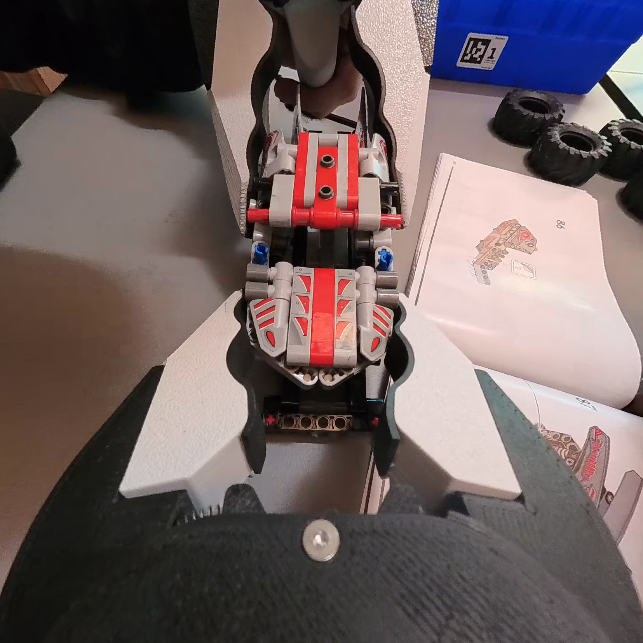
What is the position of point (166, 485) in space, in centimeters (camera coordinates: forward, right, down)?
(6.1, -3.0, 3.2)

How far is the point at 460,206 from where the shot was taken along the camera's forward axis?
0.810ft

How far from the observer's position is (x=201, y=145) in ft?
0.880

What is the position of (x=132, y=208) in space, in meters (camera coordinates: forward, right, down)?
(0.228, -0.138, -0.082)

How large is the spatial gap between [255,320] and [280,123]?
0.257 metres

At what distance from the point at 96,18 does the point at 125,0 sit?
29mm

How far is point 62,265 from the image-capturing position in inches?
7.85

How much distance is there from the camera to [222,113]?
14.1cm

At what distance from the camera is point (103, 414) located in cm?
15.7

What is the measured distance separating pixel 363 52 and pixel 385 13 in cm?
1.6

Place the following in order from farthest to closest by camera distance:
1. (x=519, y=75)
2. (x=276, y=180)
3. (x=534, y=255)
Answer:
1. (x=519, y=75)
2. (x=534, y=255)
3. (x=276, y=180)

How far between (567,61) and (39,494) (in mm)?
546

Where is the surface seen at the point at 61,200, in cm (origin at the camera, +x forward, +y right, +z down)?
(22.7, -18.9, -8.8)

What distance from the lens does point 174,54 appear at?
251 mm

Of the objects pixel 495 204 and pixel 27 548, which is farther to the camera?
pixel 495 204

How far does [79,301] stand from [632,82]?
61.5 centimetres

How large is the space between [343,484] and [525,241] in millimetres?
213

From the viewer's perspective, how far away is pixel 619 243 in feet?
0.784

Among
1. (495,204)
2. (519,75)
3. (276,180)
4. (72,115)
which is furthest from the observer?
(519,75)

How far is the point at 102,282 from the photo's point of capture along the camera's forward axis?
0.641 ft

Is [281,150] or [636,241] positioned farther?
[636,241]

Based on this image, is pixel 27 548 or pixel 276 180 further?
pixel 276 180

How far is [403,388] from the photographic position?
83mm
